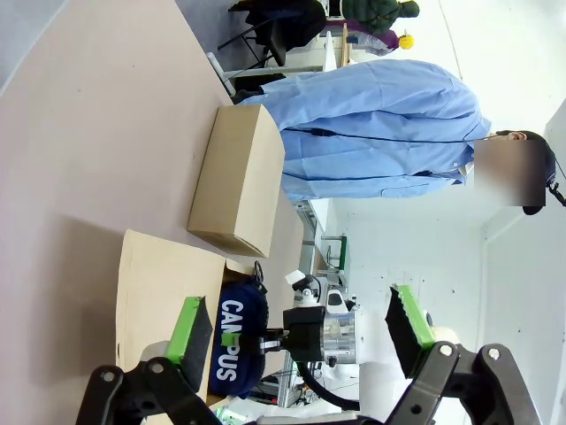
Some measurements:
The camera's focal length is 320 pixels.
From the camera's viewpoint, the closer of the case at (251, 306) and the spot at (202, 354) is the spot at (202, 354).
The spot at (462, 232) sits 3283 mm from the camera.
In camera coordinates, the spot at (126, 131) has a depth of 355 mm.
